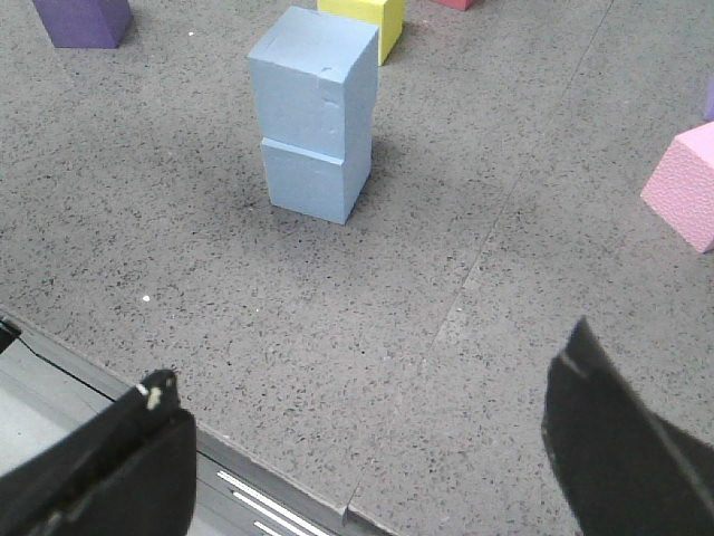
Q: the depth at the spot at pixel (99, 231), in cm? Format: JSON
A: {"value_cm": 39.4}
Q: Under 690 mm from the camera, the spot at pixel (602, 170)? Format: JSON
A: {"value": true}
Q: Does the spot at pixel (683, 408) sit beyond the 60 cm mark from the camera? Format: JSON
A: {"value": false}
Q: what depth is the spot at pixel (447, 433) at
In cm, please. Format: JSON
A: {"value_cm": 30.8}
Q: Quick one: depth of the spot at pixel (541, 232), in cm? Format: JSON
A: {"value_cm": 39.3}
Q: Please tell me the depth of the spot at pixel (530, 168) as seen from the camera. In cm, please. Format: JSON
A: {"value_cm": 43.2}
